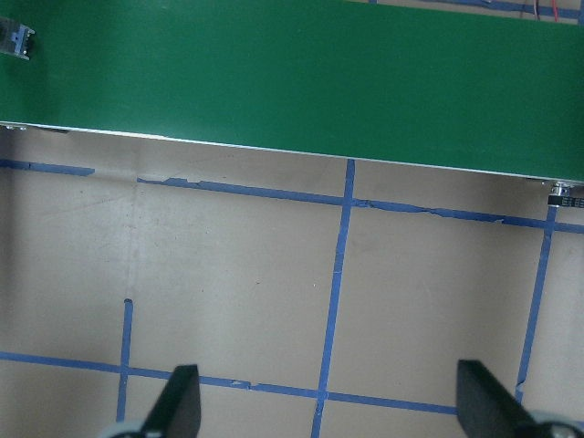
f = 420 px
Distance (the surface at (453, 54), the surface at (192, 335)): 426 millimetres
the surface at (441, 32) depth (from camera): 409 millimetres
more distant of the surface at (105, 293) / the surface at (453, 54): the surface at (105, 293)
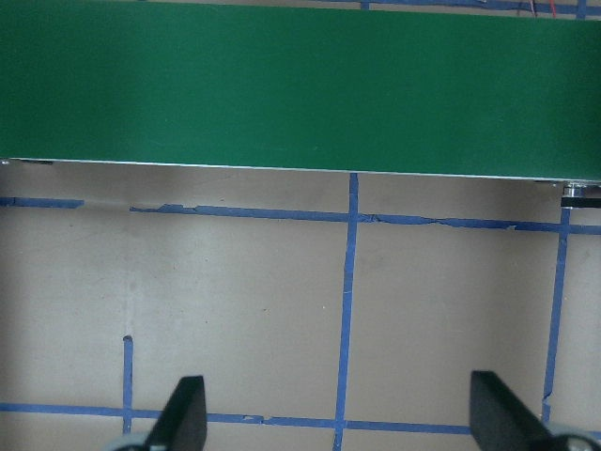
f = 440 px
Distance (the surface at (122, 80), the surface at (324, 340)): 342 millimetres
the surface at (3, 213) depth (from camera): 489 millimetres
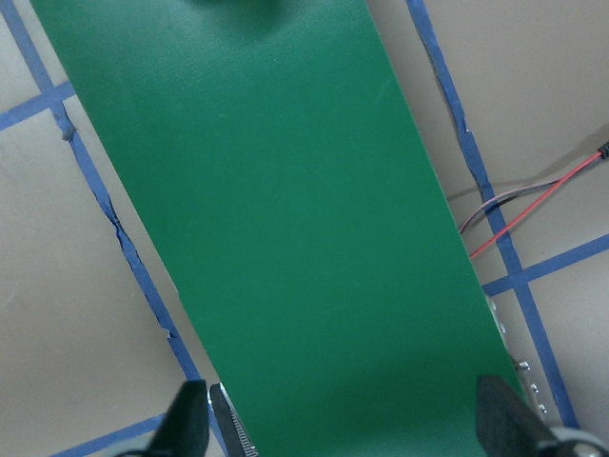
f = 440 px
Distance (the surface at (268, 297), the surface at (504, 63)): 207 millimetres
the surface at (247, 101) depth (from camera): 220 millimetres
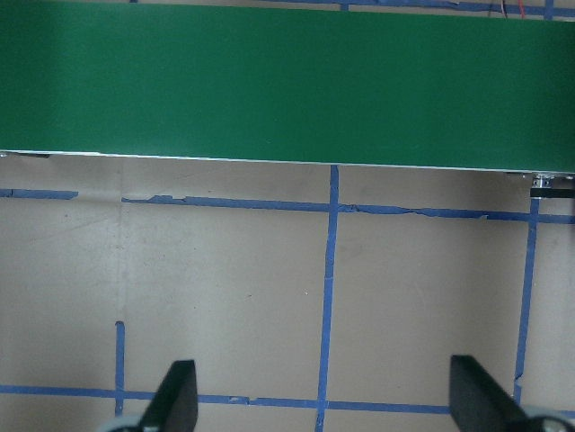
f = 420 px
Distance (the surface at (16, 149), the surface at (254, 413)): 394 millimetres
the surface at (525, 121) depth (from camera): 416 millimetres
